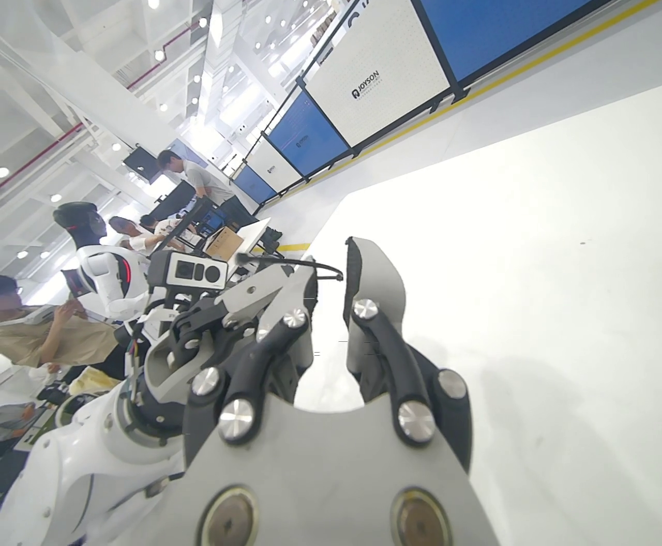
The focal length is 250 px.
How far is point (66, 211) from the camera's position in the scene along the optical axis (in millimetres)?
1272

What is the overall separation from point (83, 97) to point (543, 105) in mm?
5367

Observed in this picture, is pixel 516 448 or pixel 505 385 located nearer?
pixel 516 448

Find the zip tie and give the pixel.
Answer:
(310, 265)

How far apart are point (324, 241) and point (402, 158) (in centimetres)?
177.7

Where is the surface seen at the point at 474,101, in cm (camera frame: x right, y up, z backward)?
(107.6, 124.9, -181.6)

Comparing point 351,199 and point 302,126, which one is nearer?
point 351,199

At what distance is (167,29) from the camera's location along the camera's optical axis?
3737mm

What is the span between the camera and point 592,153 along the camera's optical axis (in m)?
0.267

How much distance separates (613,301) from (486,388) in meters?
0.119

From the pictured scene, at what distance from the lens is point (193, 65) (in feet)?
14.402

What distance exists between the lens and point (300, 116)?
2.901 meters

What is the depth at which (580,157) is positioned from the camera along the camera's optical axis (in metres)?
0.275

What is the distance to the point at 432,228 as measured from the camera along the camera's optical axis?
37.5 centimetres

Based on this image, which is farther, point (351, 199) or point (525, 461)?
point (351, 199)

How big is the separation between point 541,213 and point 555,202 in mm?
18

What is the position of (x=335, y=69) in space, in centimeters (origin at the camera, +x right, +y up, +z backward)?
(0.3, 189.0, -227.7)

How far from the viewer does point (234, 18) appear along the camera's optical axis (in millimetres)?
3821
